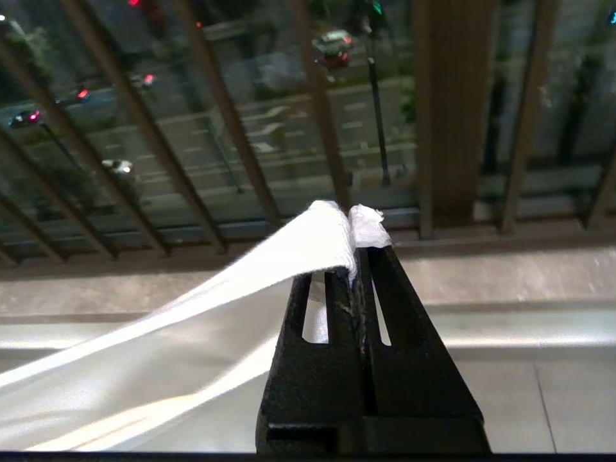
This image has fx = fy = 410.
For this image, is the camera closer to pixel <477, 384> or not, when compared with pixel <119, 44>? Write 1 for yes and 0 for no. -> 0
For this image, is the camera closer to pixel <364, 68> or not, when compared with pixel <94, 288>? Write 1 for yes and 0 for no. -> 1
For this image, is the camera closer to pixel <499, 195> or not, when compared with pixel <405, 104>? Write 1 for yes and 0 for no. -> 0
